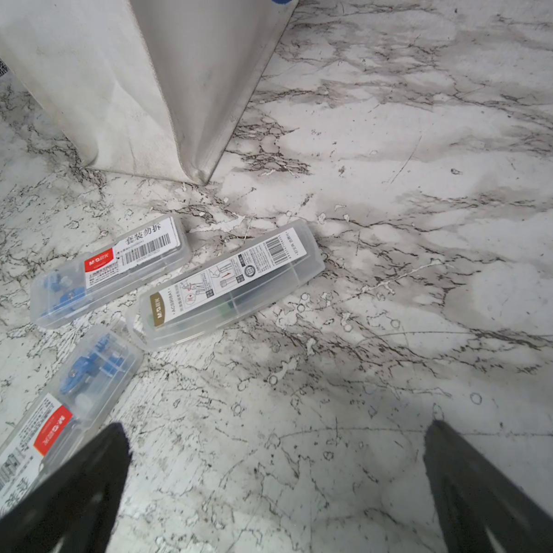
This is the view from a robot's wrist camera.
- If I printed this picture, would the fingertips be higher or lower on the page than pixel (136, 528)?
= higher
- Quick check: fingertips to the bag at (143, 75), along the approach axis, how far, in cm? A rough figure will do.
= 20
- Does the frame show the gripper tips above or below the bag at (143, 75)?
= below
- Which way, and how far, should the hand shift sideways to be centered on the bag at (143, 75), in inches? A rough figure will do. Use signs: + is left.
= 4
